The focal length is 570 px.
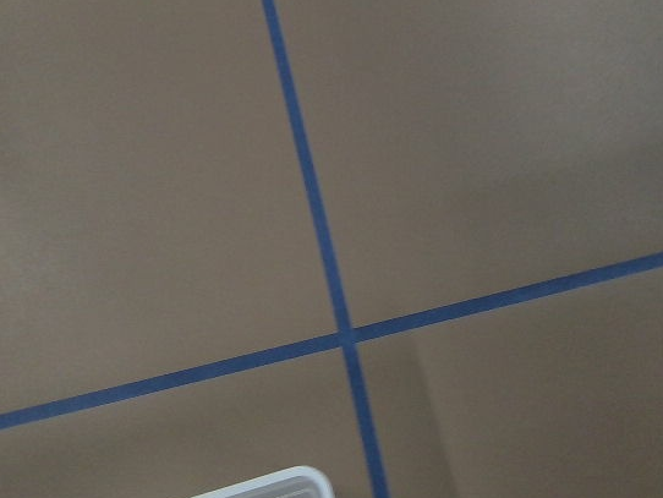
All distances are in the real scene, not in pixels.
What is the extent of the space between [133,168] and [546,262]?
1.002 ft

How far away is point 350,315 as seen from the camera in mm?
385

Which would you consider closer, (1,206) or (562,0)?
(1,206)

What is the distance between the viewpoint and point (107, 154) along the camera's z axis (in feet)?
1.418

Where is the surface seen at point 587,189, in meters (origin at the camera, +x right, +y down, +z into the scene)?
(0.179, -0.042, 0.406)

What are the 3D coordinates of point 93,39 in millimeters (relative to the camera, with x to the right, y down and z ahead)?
(-196, -172, 467)

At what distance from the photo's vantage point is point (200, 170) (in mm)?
424

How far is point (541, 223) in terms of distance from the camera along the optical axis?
15.73 inches

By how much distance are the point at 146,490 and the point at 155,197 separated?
20.2 cm

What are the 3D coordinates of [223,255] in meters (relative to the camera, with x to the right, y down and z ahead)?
(-0.077, 0.004, 0.403)

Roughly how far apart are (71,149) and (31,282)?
0.107m

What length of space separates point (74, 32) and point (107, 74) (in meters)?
0.054

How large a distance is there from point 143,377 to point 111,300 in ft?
0.198

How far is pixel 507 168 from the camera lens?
0.414 m

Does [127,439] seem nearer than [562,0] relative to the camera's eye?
Yes

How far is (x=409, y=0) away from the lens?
46.3cm

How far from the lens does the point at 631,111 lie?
0.423m

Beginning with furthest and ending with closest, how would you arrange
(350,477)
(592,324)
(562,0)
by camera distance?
(562,0) > (592,324) > (350,477)

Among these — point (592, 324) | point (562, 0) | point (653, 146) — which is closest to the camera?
point (592, 324)

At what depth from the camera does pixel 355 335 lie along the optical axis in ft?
1.249

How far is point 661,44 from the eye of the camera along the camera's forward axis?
43.9cm

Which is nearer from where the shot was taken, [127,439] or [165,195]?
[127,439]

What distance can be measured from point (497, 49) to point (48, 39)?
14.31 inches
